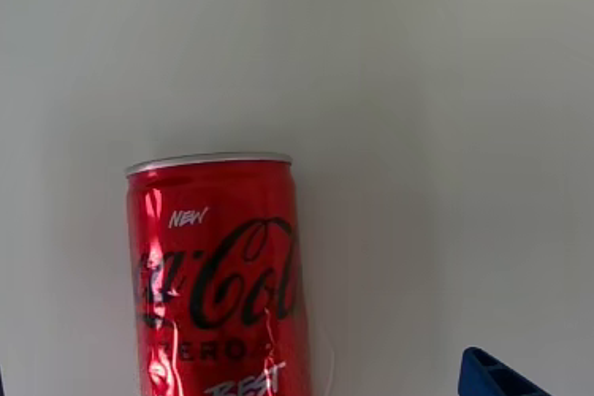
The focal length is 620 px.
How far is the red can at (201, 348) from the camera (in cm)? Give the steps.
True span: about 5.0 cm
Edge pixels: (139, 353), (308, 341)
Span in pixels = sqrt((308 - 139)^2 + (353 - 341)^2) = 169 px
Depth = focal length * true span / span in pixels = 620 * 5.0 / 169 = 18.3 cm
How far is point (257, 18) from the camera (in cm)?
22.4
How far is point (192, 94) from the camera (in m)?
0.23
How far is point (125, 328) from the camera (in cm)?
23.1
